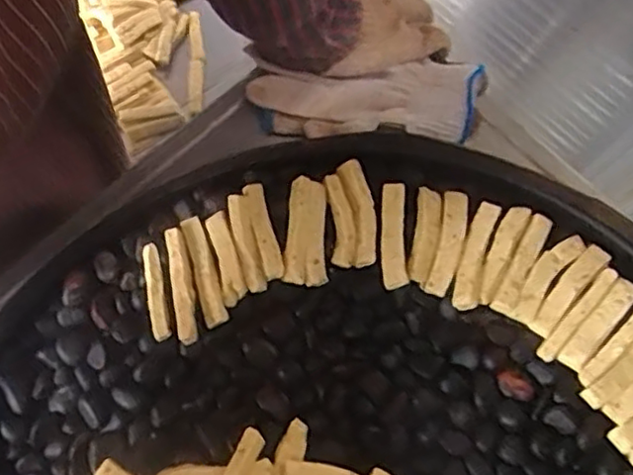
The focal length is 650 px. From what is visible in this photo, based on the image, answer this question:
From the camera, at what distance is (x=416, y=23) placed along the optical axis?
20.50 inches

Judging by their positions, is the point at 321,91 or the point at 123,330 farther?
the point at 321,91

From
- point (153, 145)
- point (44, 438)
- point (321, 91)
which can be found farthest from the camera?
point (153, 145)

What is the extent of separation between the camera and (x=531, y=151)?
527mm

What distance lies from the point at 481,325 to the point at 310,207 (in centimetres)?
14.3

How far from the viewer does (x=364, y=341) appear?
44.7cm

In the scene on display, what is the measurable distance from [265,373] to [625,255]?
26.1cm

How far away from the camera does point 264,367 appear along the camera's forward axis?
1.457ft

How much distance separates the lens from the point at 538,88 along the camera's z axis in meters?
0.91

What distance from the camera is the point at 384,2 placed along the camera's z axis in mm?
516

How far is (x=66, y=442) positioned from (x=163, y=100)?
1.515ft

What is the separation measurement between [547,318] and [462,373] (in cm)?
6.8

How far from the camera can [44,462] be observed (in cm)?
42.2

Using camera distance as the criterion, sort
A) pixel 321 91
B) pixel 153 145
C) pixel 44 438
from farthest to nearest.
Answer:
pixel 153 145 → pixel 321 91 → pixel 44 438

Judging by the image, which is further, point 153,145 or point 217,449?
point 153,145

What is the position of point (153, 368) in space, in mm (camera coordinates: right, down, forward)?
(-112, 89, 440)

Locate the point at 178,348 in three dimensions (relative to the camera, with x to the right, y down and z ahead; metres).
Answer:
(-0.095, 0.076, 0.444)

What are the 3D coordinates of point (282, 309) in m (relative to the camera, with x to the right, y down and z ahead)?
(-0.025, 0.050, 0.456)

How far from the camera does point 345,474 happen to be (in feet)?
1.37

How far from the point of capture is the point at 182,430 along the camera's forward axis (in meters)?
0.43

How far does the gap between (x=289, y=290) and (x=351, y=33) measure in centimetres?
20.3

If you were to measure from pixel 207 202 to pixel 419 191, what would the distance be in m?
0.15
